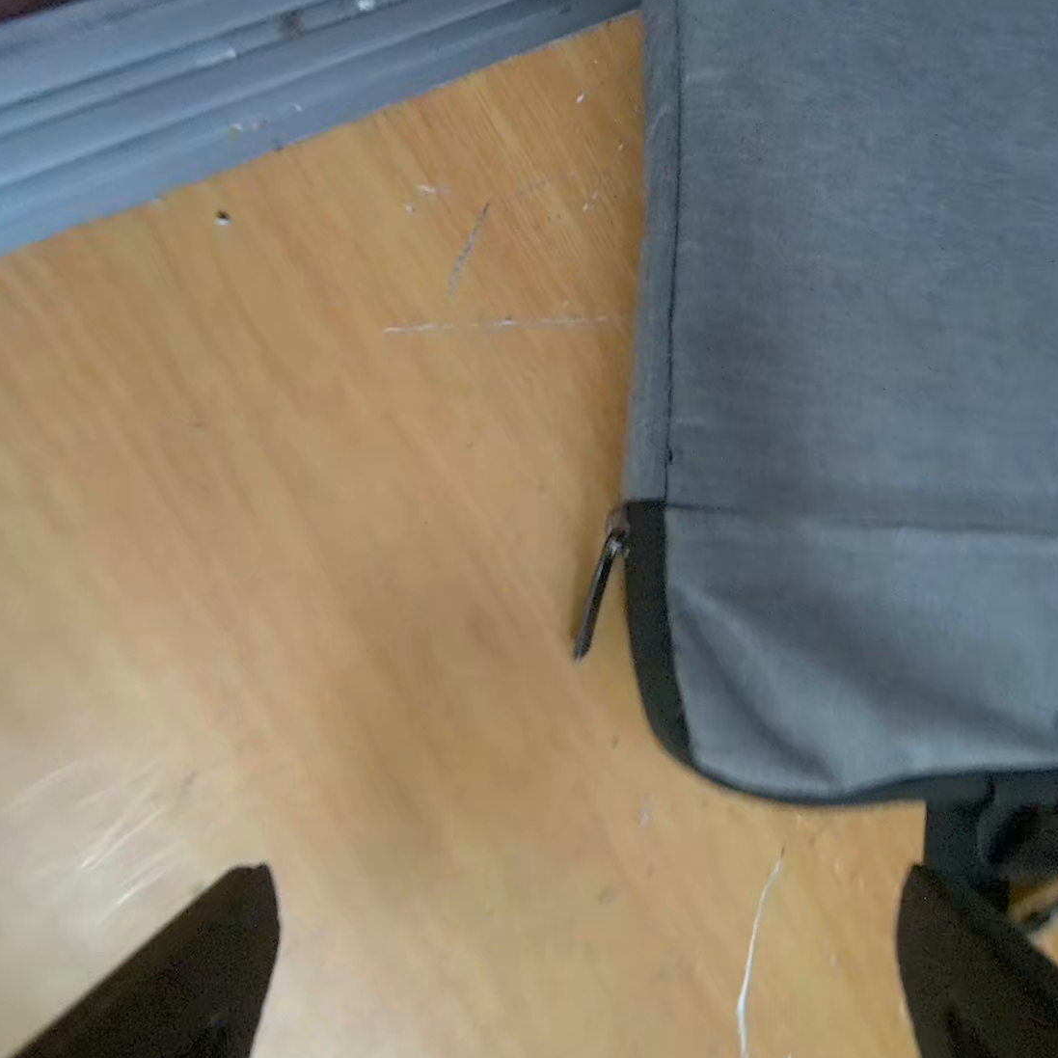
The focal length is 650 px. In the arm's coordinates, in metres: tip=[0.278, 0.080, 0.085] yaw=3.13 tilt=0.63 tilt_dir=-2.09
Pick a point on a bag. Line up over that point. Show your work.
Bag: pixel (1044, 524)
Spot straight below the gripper: (453, 745)
Offset right in the picture ≈ 0.167 m
Offset up in the picture ≈ 0.056 m
Picture right, in the arm's axes = (cos(yaw), sin(yaw)) = (cos(3.13), sin(3.13)) = (-1.000, 0.012)
Picture up, in the arm's axes = (-sin(yaw), cos(yaw)) = (-0.012, -1.000)
Move = offset right × picture right + offset up × picture up = 0.167 × (-1.000, 0.012) + 0.056 × (-0.012, -1.000) = (-0.168, -0.054) m
Target = tip + move = (0.278, 0.080) + (-0.168, -0.054) = (0.110, 0.026) m
Distance to move = √((-0.168)² + (-0.054)²) = 0.176 m
Lined up before moving (within 0.02 m)? 0.176 ≥ 0.02, so no
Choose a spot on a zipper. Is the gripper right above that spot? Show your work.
Zipper: pixel (619, 516)
Spot straight below the gripper: (453, 745)
Offset right in the picture ≈ 0.041 m
Offset up in the picture ≈ 0.056 m
Picture right, in the arm's axes = (cos(yaw), sin(yaw)) = (cos(3.13), sin(3.13)) = (-1.000, 0.012)
Picture up, in the arm's axes = (-sin(yaw), cos(yaw)) = (-0.012, -1.000)
Move = offset right × picture right + offset up × picture up = 0.041 × (-1.000, 0.012) + 0.056 × (-0.012, -1.000) = (-0.042, -0.056) m
Target = tip + move = (0.278, 0.080) + (-0.042, -0.056) = (0.236, 0.024) m
Distance to move = √((-0.042)² + (-0.056)²) = 0.070 m
Lined up (within 0.02 m)? 0.070 ≥ 0.02, so no
